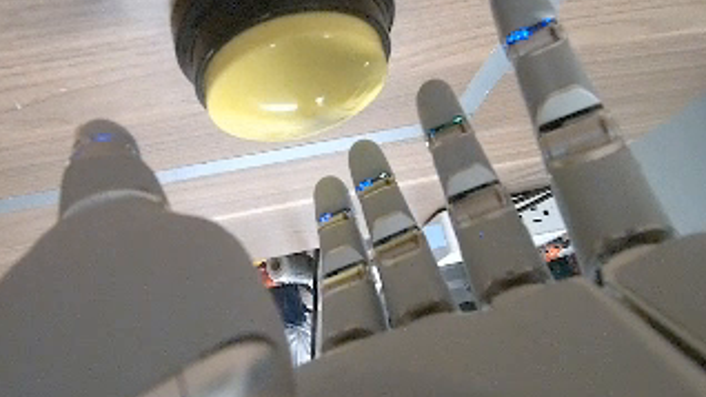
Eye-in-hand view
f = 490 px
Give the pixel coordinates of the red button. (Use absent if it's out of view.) absent
How far is the surface at (449, 43) from the surface at (651, 58) in centimetres? 15.7
Is there a button in view? True or false? true
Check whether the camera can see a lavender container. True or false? false
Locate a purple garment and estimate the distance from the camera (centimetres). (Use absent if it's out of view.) absent
